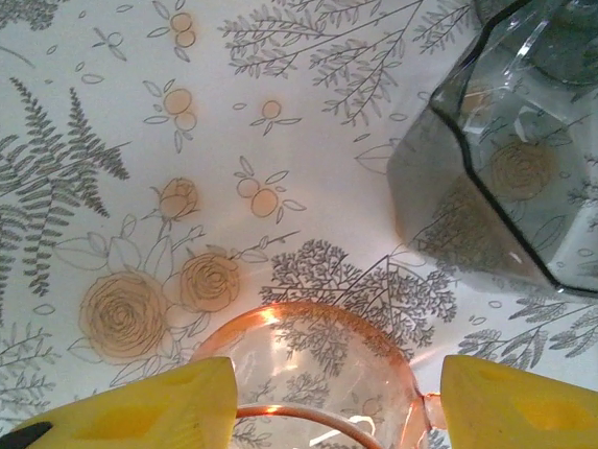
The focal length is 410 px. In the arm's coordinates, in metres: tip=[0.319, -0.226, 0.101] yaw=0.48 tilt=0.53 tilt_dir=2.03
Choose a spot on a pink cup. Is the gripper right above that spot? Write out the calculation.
Pink cup: at (306, 340)
Where the gripper would land: (333, 320)
Offset right in the image ≈ -0.013 m
Offset up in the image ≈ -0.009 m
Image right, in the arm's axes = (cos(yaw), sin(yaw)) = (cos(0.48), sin(0.48)) = (0.887, 0.462)
Image up, in the arm's axes = (-sin(yaw), cos(yaw)) = (-0.462, 0.887)
Move = offset right × image right + offset up × image up = -0.013 × (0.887, 0.462) + (-0.009) × (-0.462, 0.887) = (-0.007, -0.014) m
Target = tip + move = (0.319, -0.226) + (-0.007, -0.014) = (0.312, -0.240) m
Distance to move = √((-0.007)² + (-0.014)²) = 0.016 m
Lined up (within 0.02 m)? 0.016 < 0.02, so yes
